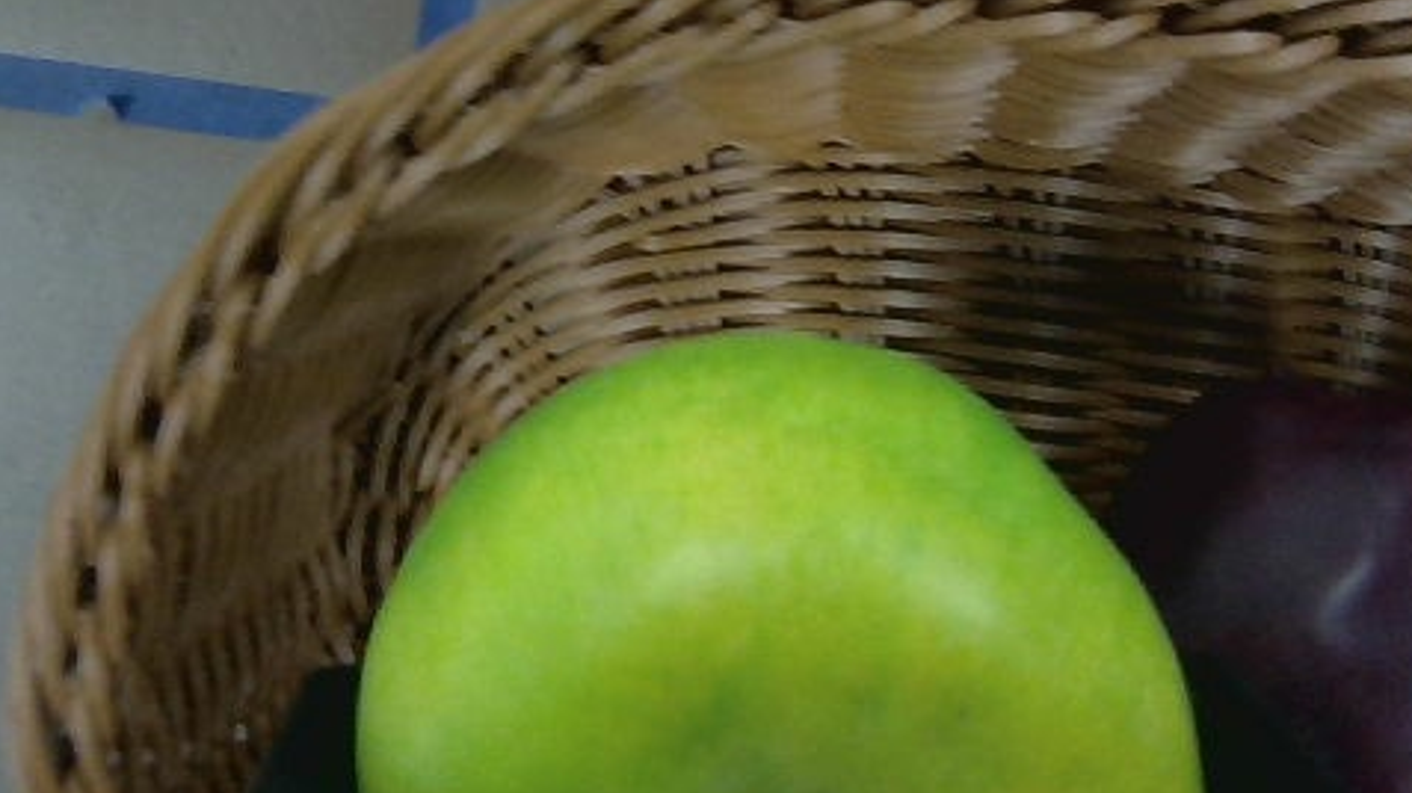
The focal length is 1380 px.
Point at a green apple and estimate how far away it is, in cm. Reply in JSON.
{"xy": [759, 634], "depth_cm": 13.0}
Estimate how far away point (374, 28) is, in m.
0.255
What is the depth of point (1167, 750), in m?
0.133
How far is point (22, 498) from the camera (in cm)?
26.3
